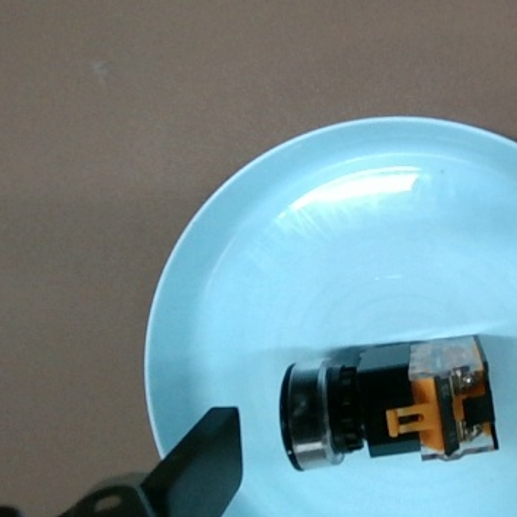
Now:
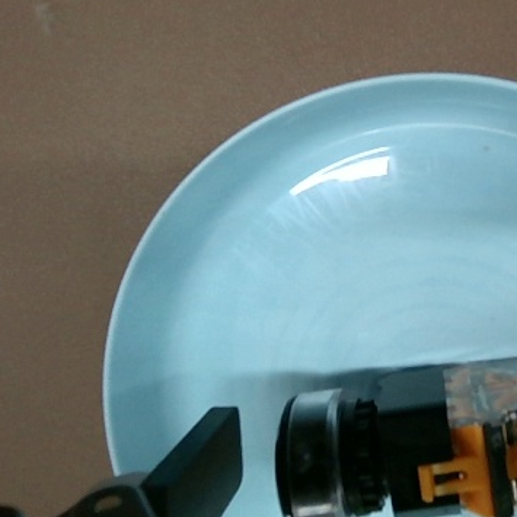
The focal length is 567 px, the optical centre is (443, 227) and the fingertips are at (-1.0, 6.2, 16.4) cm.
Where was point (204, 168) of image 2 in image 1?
[224, 189]
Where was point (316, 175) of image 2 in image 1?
[311, 193]
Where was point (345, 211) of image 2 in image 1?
[334, 222]
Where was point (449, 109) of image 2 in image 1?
[413, 142]
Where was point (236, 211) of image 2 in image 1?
[249, 223]
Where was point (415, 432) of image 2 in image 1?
[384, 385]
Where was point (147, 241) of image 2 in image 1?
[181, 246]
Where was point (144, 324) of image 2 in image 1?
[177, 312]
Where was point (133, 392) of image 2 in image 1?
[168, 365]
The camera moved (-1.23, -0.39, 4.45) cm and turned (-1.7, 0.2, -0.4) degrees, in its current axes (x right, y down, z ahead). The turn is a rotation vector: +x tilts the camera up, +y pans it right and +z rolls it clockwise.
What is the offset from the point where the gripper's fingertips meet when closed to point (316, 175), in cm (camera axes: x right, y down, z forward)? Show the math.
Match in image 1: (311, 193)
Lens distortion: small
Corrected for the turn = (311, 193) rotated by (1.7, -0.2, 0.4) degrees = (309, 175)
Shift in x = 309 - 316 = -7 px, too small to triangulate
Estimated depth: about 15.5 cm
Right of the camera = (x - centre x) * depth / focal length = (316 - 443) * 15.5 / 567 = -3.5 cm
Down from the camera = (y - centre y) * depth / focal length = (175 - 227) * 15.5 / 567 = -1.4 cm
From the fingertips = (right, down, depth) - fingertips = (-3.5, -1.4, 15.5) - (-1.0, 6.2, 16.4) = (-2.5, -7.6, -0.9) cm
Between the fingers? no
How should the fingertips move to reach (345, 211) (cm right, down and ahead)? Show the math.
Match in image 1: (334, 222)
Lens distortion: small
Corrected for the turn = (334, 222) rotated by (1.7, -0.2, 0.4) degrees = (332, 204)
Shift in x = 332 - 345 = -13 px
Pixels from centre = 332 - 443 = -111 px
Depth = (focal length * move right - pixels from centre * move ahead) / shift = (567 * (-1.23) - (-111) * 4.45) / (-13) = (-697.41 - (-493.95)) / (-13) = -203.46 / (-13) = 15.7 cm
Right of the camera = (x - centre x) * depth / focal length = (345 - 443) * 15.7 / 567 = -2.7 cm
Down from the camera = (y - centre y) * depth / focal length = (211 - 227) * 15.7 / 567 = -0.4 cm
From the fingertips = (right, down, depth) - fingertips = (-2.7, -0.4, 15.7) - (-1.0, 6.2, 16.4) = (-1.7, -6.6, -0.7) cm
Between the fingers? no
